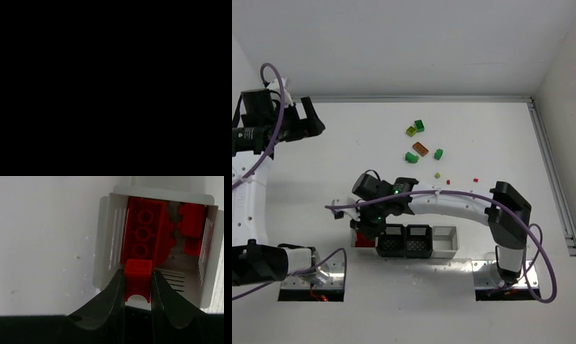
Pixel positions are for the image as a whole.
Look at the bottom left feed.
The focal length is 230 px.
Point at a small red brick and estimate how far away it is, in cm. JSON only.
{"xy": [138, 272], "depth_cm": 13.7}
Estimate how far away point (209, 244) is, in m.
0.16
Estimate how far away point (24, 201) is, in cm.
28.5
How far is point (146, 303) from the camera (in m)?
0.16
